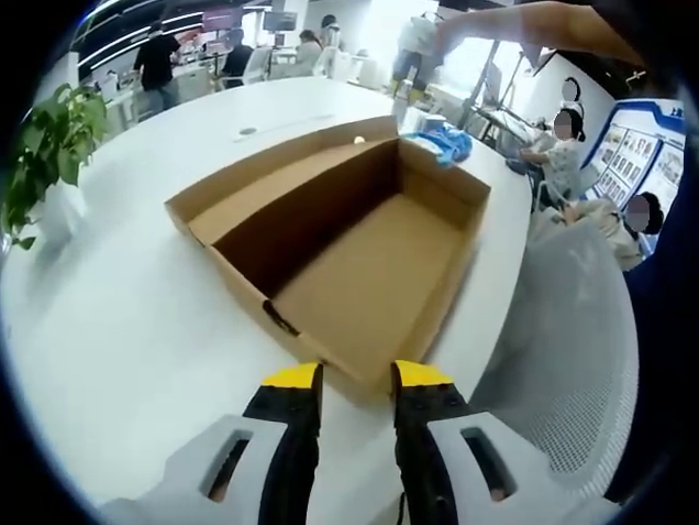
(1) How far is the shoe box at pixel (x=372, y=275) from me, looking through this camera?
Solution: 25.3 centimetres
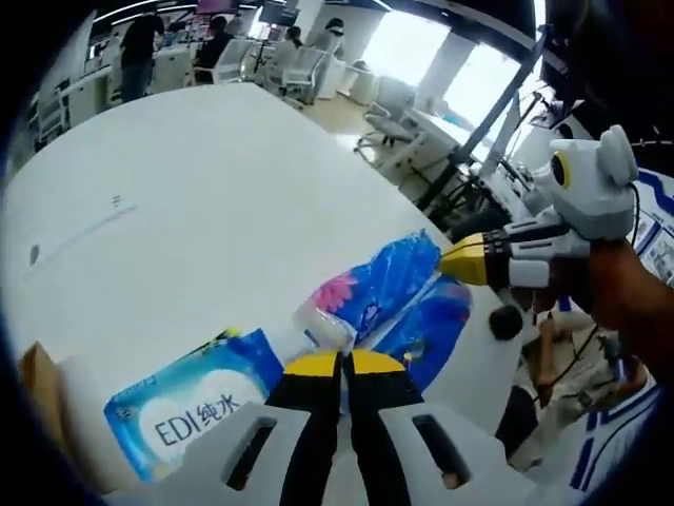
(2) How far is the blue floral tissue pack at pixel (x=379, y=290) from me, looking through this camera?
Solution: 13.0 centimetres
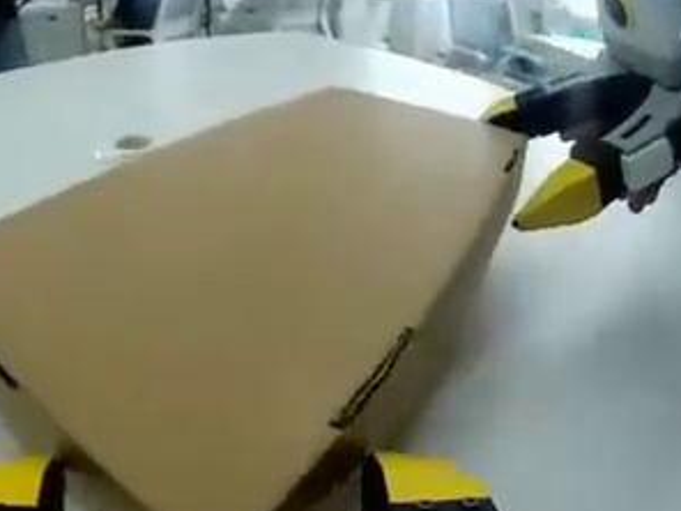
(3) How far is the spot at pixel (x=458, y=153) from me, looking through this camera?
Solution: 24.6 centimetres
